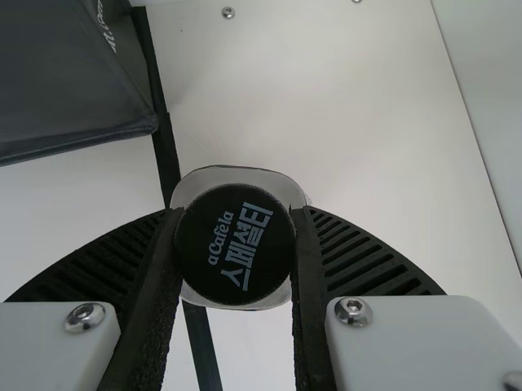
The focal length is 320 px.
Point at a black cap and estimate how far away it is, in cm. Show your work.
Position in the image: (234, 239)
Edge pixels: (234, 184), (234, 305)
Apparent span = 305 - 184 = 121 px
Real span ≈ 3.6 cm
Depth = focal length * real span / apparent span = 320 * 3.6 / 121 = 9.5 cm
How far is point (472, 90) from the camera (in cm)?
32.6
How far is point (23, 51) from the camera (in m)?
0.16
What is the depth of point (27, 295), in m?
0.07
